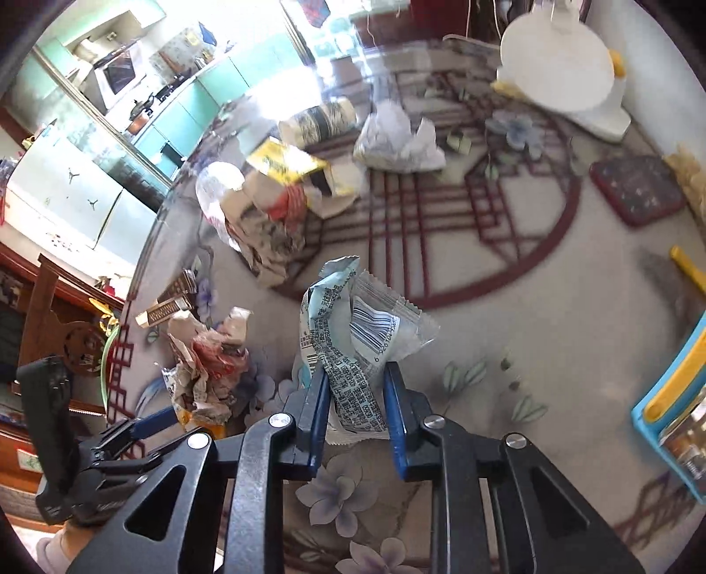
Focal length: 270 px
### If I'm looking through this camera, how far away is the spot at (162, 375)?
The camera is 25.8cm from the spot at (162, 375).

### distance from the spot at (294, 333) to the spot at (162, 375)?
I get 19.4cm.

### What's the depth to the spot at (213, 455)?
Around 6.4cm.

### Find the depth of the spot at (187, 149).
177.3cm, roughly.

